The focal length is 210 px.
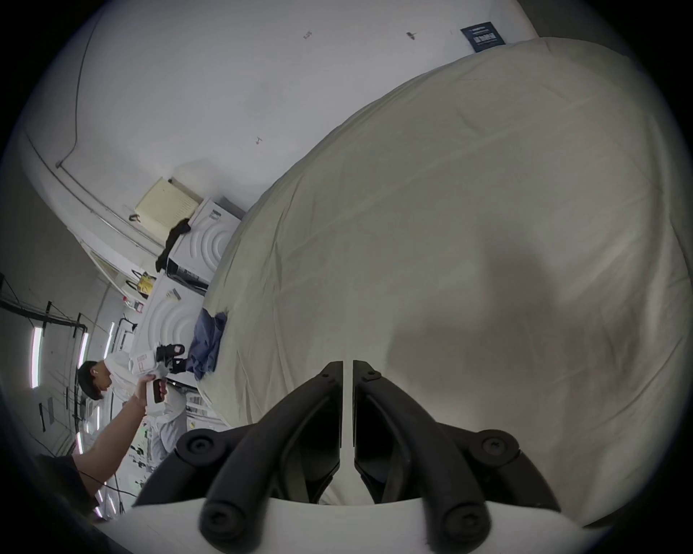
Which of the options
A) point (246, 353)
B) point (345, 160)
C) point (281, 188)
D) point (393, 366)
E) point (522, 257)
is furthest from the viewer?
point (281, 188)

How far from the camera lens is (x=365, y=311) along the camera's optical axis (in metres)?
0.18

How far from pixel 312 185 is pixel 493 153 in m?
0.41

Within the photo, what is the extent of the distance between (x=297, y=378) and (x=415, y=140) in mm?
362

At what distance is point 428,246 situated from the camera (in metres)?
0.17

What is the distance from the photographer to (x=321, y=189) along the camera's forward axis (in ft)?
1.37

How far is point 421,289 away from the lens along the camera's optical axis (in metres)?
0.15

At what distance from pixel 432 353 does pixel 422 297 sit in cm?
4.4

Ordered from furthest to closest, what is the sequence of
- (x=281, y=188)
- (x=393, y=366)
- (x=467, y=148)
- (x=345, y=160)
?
(x=281, y=188) → (x=345, y=160) → (x=467, y=148) → (x=393, y=366)

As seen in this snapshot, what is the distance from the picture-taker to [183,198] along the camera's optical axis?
48.32 inches

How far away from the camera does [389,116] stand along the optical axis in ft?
1.30

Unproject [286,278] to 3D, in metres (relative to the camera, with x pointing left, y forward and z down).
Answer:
(0.098, 0.323, 0.001)

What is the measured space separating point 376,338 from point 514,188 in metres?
0.18

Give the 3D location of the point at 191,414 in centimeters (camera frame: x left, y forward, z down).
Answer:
(117.5, 102.3, 104.2)

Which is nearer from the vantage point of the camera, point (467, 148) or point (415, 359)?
point (415, 359)

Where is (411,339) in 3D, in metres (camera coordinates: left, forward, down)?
(-0.048, 0.142, 0.046)

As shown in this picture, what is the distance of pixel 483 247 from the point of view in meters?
0.13

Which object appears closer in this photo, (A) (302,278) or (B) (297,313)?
(B) (297,313)

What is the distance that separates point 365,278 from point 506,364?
0.472 feet

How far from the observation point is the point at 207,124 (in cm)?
82.8

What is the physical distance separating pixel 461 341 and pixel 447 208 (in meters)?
0.12

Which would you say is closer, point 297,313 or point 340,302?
point 340,302

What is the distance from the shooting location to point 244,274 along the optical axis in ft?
1.73
